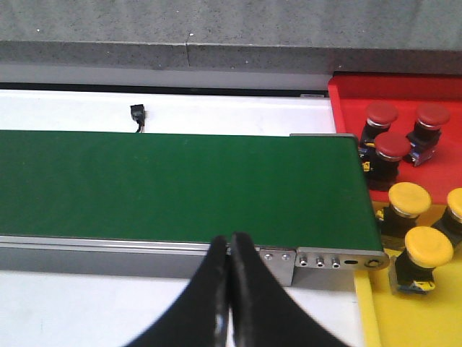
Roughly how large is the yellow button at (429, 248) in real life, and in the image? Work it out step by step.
Physical size ≈ 3.6 cm
Opposite edges: (429, 227), (429, 267)
Size in the image = 267 − 227 = 40 px
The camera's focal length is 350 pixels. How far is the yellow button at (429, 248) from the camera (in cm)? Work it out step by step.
Distance from the camera = focal length × physical size / size in the image = 350 × 3.6 / 40 = 31.5 cm
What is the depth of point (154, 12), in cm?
60.0
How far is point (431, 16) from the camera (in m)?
0.556
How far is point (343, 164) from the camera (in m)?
0.384
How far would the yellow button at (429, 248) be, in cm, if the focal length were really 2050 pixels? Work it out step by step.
Distance from the camera = focal length × physical size / size in the image = 2050 × 3.6 / 40 = 184.5 cm
